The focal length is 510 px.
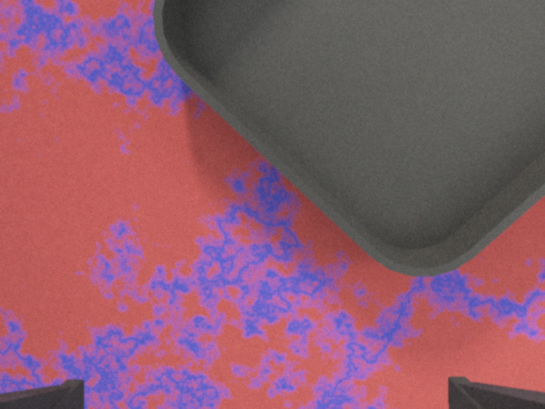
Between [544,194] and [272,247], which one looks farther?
[272,247]

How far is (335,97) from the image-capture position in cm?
24.1

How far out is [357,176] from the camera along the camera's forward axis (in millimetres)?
248

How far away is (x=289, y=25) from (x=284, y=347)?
0.17 meters

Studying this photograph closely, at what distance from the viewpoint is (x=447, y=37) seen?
22.9 cm

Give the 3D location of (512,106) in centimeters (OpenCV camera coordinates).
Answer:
(11.0, -4.5, 23.3)

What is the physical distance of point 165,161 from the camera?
0.26 m

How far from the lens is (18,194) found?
10.79 inches

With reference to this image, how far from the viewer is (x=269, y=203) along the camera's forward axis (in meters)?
0.26

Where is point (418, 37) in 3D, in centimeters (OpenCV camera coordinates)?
(6.6, -7.5, 23.1)

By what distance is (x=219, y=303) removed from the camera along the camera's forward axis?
0.901 ft

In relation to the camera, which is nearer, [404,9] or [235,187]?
[404,9]

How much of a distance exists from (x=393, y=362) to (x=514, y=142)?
0.13 metres

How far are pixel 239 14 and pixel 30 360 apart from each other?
0.23m

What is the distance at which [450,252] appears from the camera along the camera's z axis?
0.23m

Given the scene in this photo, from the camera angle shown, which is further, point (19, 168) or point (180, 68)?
point (19, 168)

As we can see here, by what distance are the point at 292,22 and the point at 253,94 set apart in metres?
0.04

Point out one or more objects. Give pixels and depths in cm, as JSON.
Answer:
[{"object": "tray", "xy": [381, 111], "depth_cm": 24.0}]
